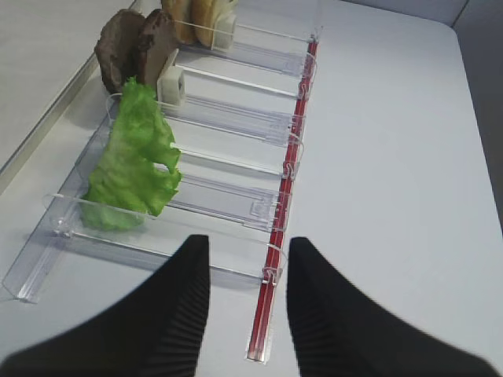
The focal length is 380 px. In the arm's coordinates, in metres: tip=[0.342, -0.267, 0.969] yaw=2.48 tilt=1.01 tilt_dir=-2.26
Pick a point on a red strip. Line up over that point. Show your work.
Red strip: at (266, 296)
Where the gripper would land: (237, 364)
Gap right in the picture ≈ 0.020 m
Gap up in the picture ≈ 0.047 m
Picture right, in the arm's axes = (cos(yaw), sin(yaw)) = (cos(2.48), sin(2.48)) = (-0.789, 0.614)
Picture up, in the arm's axes = (-sin(yaw), cos(yaw)) = (-0.614, -0.789)
Move = gap right × picture right + gap up × picture up = 0.020 × (-0.789, 0.614) + 0.047 × (-0.614, -0.789) = (-0.045, -0.025) m
Goal = tip + move = (0.342, -0.267) + (-0.045, -0.025) = (0.297, -0.292) m
Distance to move = √((-0.045)² + (-0.025)²) = 0.051 m
Lined up before moving (within 0.02 m)? 0.051 ≥ 0.02, so no
